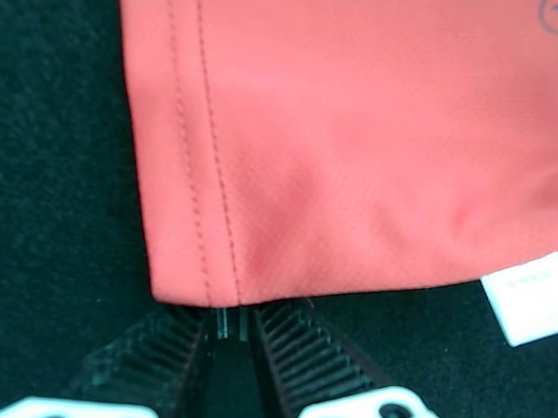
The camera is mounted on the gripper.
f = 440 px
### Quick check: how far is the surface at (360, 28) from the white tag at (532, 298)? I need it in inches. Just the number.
3.4

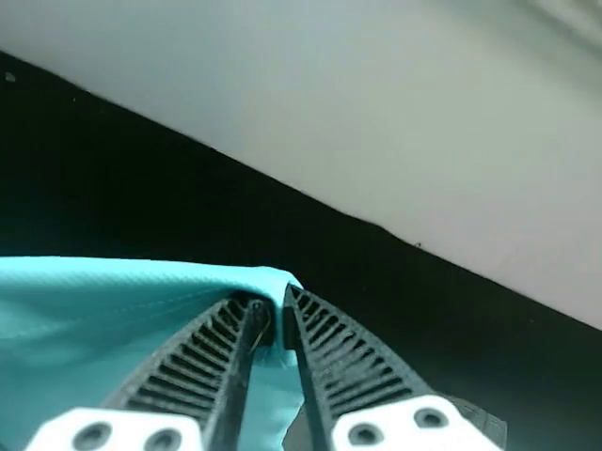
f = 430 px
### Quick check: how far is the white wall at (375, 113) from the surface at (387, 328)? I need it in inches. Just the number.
7.9

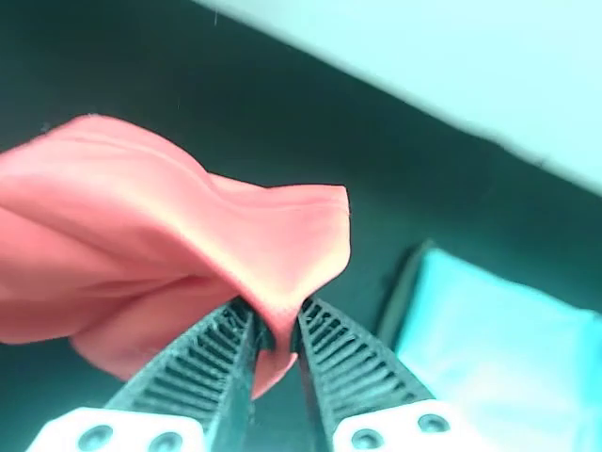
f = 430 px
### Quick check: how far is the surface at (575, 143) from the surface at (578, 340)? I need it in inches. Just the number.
7.1

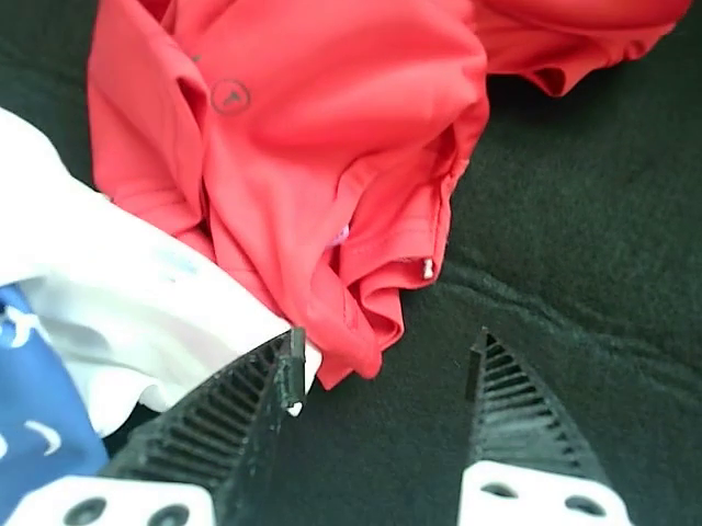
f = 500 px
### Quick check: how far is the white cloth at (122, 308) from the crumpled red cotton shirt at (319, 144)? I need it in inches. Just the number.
3.2

